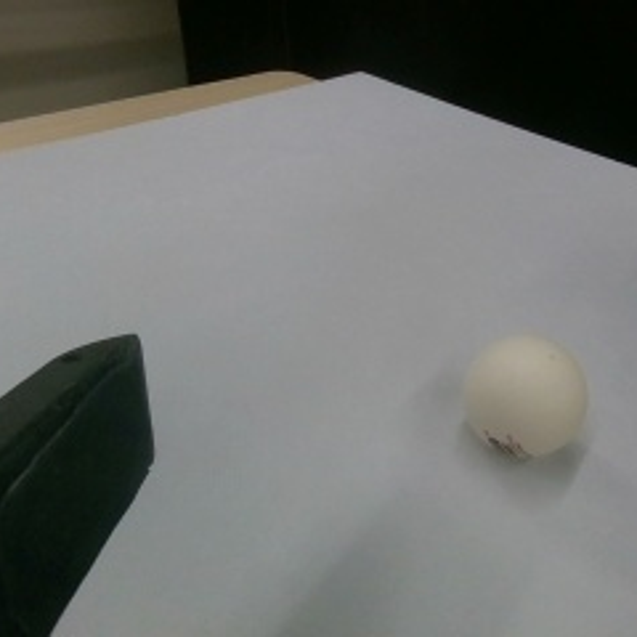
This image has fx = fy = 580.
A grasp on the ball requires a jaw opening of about 1.5in.
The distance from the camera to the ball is 6.9in.
